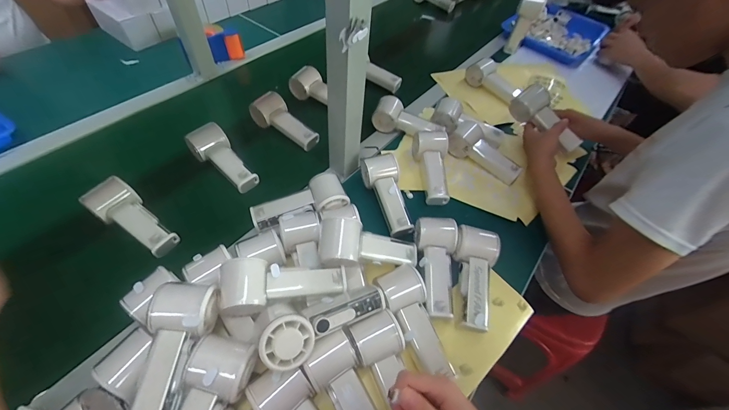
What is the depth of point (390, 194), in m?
0.51
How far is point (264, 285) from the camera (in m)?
0.36
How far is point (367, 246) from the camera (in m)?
0.41
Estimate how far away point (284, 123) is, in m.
0.60
